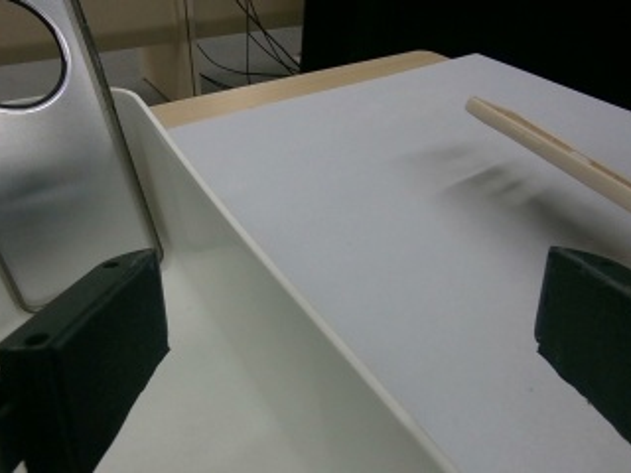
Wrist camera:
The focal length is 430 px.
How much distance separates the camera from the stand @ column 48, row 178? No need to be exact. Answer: about 0.22 m
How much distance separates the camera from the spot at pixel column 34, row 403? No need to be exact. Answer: about 0.06 m
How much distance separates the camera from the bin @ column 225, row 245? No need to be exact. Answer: about 0.17 m
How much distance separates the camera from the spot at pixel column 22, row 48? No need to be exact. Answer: about 1.33 m
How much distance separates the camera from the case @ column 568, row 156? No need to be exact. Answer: about 0.27 m
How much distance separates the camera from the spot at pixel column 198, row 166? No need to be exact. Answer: about 0.35 m
